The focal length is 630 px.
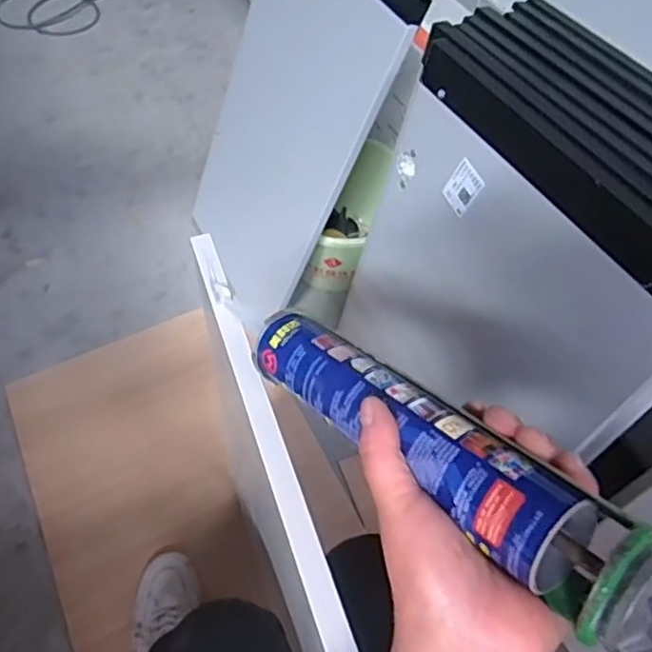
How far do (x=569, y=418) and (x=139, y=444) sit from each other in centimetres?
72.6

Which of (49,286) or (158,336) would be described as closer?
(158,336)

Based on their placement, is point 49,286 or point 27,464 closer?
point 27,464

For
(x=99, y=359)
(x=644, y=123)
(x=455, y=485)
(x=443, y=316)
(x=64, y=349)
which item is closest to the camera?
(x=455, y=485)

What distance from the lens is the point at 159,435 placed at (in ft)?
3.643

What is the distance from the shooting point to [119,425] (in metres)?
1.113

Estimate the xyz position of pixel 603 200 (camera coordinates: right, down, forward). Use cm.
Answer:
(24.0, -10.9, 55.3)

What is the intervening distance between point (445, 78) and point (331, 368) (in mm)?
447

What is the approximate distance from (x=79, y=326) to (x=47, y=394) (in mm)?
215

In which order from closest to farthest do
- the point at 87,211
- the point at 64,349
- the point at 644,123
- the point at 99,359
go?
the point at 644,123 → the point at 99,359 → the point at 64,349 → the point at 87,211

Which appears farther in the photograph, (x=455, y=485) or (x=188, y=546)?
(x=188, y=546)

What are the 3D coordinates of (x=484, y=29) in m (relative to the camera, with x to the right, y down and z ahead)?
(0.180, -0.337, 0.704)

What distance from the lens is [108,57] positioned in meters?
1.864

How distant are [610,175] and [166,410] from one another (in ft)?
2.715

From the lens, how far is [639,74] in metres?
0.669

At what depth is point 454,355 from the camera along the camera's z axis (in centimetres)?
82.4

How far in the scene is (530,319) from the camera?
0.688m

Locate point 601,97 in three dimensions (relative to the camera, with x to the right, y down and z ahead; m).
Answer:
(0.277, -0.231, 0.638)

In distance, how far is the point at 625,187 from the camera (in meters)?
0.550

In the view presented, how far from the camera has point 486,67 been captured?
65.6cm

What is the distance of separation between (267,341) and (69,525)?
32.49 inches

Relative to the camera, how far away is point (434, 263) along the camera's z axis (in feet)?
2.610

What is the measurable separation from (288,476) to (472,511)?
6.23 inches
